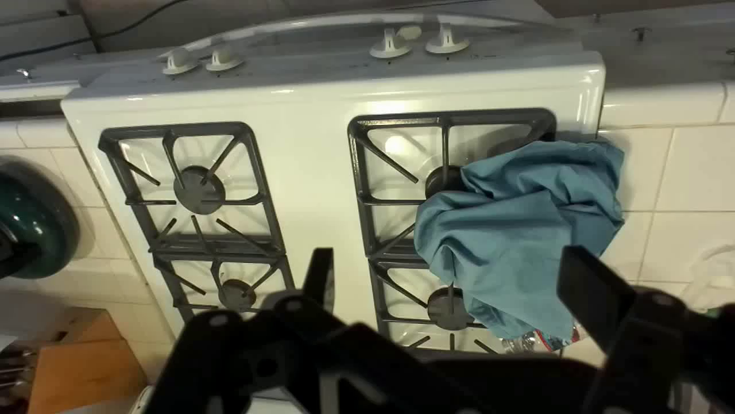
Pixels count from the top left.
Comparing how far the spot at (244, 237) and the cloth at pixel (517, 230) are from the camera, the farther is the spot at (244, 237).
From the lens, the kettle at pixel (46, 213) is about 70.6 centimeters away.
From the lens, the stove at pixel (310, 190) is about 63.5 centimeters away.
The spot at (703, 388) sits 11.5 centimeters from the camera.
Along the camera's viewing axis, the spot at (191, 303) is 81.4 centimeters out.
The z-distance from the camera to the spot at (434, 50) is 54.4 centimeters.
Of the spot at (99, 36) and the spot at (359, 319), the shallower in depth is the spot at (359, 319).
